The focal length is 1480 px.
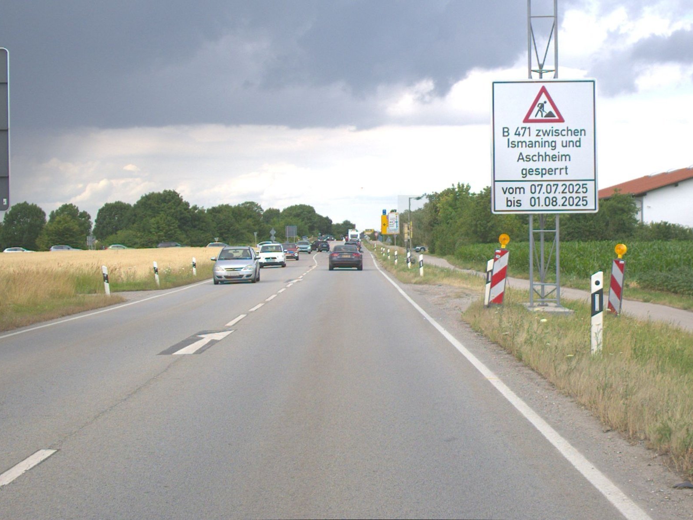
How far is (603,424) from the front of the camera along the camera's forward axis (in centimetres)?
1204

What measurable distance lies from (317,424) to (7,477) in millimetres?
3353

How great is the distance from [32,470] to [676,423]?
449cm

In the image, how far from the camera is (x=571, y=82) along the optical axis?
1090 inches

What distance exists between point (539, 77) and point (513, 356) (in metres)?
10.2

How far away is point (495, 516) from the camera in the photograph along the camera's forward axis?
26.7 ft

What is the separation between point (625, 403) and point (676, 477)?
109 inches

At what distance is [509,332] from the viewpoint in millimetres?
21650

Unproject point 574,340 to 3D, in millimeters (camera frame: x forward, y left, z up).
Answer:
(17883, -2756, -967)

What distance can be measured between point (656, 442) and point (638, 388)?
1.98 metres

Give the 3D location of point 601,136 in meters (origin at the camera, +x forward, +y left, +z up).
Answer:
(27.67, -4.77, 2.29)

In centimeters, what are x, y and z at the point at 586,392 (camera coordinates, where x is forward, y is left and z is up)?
(1396, -226, -124)

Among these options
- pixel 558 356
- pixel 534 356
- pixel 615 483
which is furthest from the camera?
pixel 534 356

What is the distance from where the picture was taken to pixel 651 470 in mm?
9627

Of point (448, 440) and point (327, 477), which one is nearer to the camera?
point (327, 477)

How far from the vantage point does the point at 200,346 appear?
2021cm

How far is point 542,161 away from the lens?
27.7 meters

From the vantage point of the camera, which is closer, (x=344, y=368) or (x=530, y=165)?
(x=344, y=368)

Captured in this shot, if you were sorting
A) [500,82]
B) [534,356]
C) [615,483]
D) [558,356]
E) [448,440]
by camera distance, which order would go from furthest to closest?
[500,82], [534,356], [558,356], [448,440], [615,483]

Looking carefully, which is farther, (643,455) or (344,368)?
(344,368)

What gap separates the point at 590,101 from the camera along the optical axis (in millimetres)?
27689

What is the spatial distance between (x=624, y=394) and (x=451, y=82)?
15.6 metres

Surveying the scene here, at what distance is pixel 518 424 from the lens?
39.6ft
